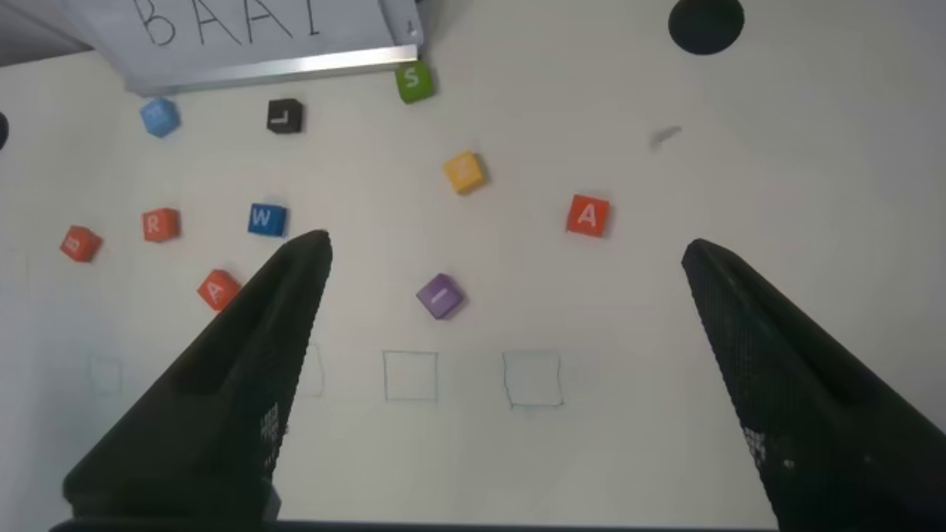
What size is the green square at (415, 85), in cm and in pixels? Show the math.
Actual size ~ 3.4 cm
Edge pixels: (408, 64), (420, 99)
Size in the image = sqrt((420 - 408)**2 + (99 - 64)**2) = 37 px
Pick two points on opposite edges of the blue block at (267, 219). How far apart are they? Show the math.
Actual size ~ 3.4 cm
Edge pixels: (249, 217), (285, 222)
Size in the image = sqrt((285 - 249)**2 + (222 - 217)**2) = 36 px
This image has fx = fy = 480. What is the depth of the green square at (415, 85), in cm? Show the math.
Depth = focal length * actual size / size in the image = 480 * 3.4 / 37 = 44.1 cm
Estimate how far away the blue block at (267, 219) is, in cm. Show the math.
Depth = focal length * actual size / size in the image = 480 * 3.4 / 36 = 45.3 cm
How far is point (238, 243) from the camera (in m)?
0.49
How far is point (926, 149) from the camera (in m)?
0.36
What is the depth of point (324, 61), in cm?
45.9
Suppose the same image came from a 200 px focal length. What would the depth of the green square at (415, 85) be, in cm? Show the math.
Depth = focal length * actual size / size in the image = 200 * 3.4 / 37 = 18.4 cm
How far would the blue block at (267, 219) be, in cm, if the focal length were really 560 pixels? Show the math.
Depth = focal length * actual size / size in the image = 560 * 3.4 / 36 = 52.9 cm
